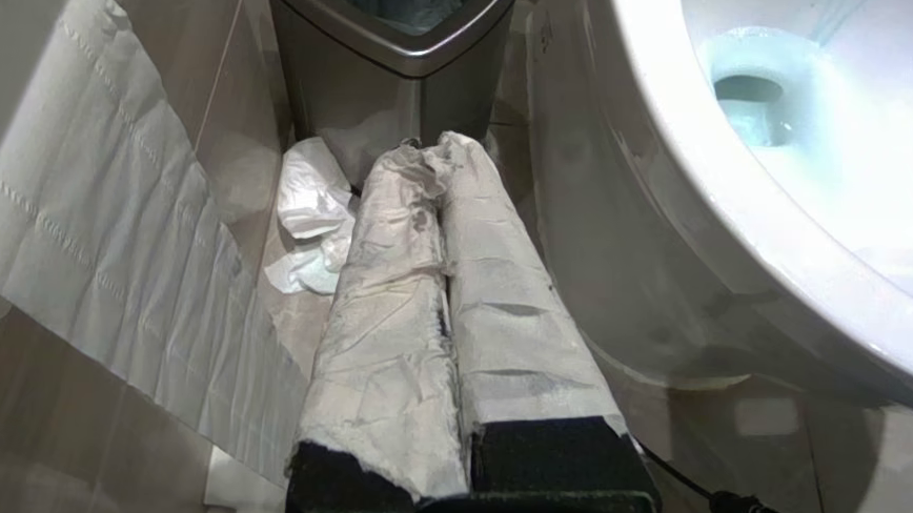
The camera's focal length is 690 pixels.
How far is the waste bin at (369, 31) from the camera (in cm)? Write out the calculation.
Real size ≈ 24.1 cm
Opposite edges: (280, 50), (512, 3)
Apparent size = √((512 − 280)² + (50 − 3)²) = 237 px
Depth = focal length × real size / apparent size = 690 × 24.1 / 237 = 70.2 cm
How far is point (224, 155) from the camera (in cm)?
64.7
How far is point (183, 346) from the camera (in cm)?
28.9
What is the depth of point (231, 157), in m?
0.671
